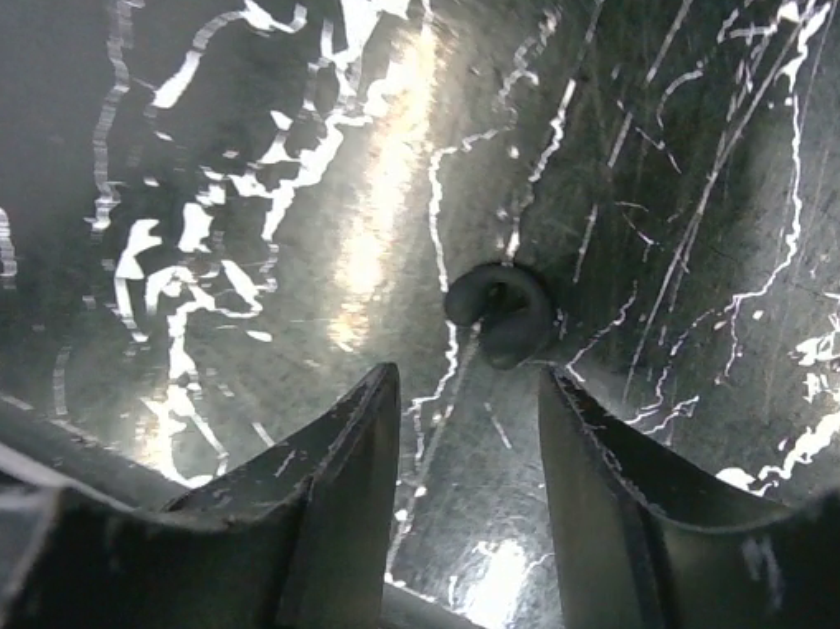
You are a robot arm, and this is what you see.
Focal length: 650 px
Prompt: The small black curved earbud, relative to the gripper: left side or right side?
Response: Compared with the jaws, the small black curved earbud is off to the right.

